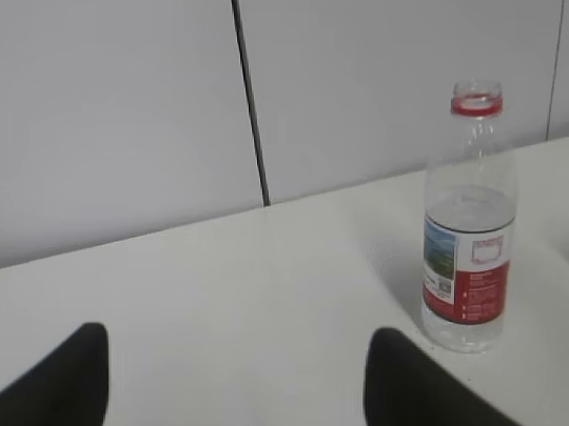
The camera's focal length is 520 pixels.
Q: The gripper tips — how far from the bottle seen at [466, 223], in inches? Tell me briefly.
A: The bottle seen at [466, 223] lies roughly 11.3 inches from the fingertips.
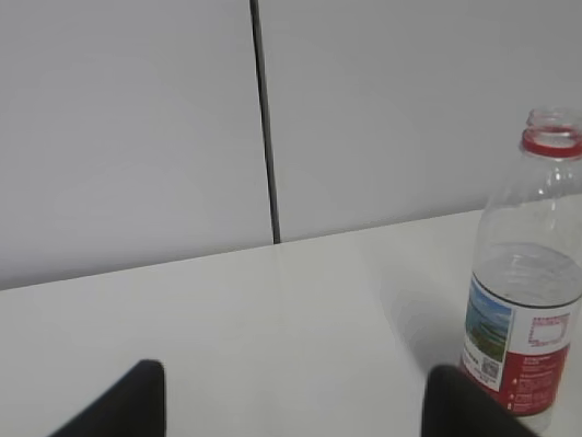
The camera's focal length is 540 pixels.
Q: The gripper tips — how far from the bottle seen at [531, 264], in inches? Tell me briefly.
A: The bottle seen at [531, 264] lies roughly 8.3 inches from the fingertips.
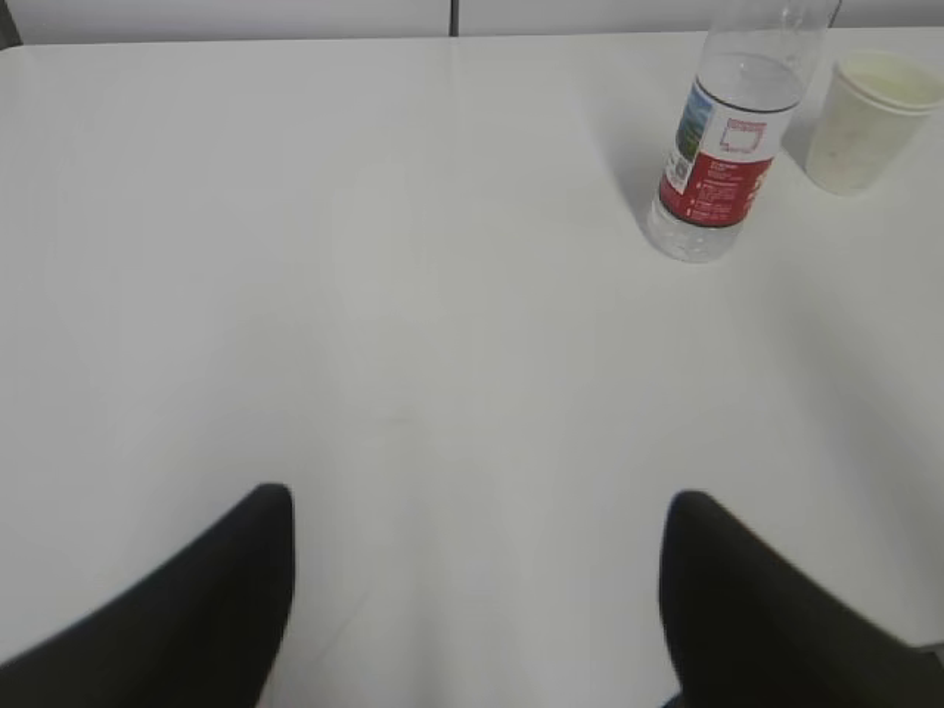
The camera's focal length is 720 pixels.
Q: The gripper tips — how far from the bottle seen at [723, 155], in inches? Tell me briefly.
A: The bottle seen at [723, 155] lies roughly 14.3 inches from the fingertips.
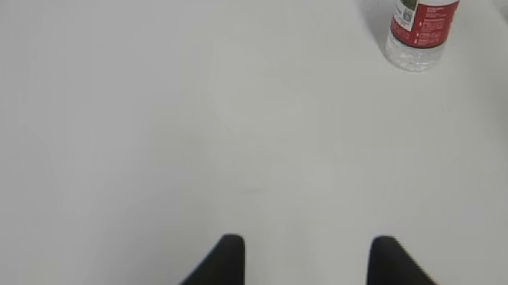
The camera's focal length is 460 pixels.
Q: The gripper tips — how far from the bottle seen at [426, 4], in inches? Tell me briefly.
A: The bottle seen at [426, 4] lies roughly 14.3 inches from the fingertips.
